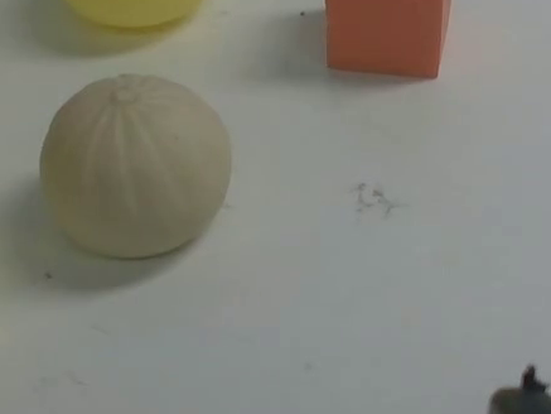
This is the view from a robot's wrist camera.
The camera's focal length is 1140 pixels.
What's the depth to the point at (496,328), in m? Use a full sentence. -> Measured from the camera, the point at (496,328) is 0.287 m away.
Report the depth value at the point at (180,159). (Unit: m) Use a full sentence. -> From the viewpoint of this photo, the point at (180,159) is 0.289 m away.
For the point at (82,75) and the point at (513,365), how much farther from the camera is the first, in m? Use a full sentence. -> From the camera, the point at (82,75) is more distant than the point at (513,365) by 0.092 m.
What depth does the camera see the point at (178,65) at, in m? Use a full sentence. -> Judging by eye, the point at (178,65) is 0.372 m from the camera.
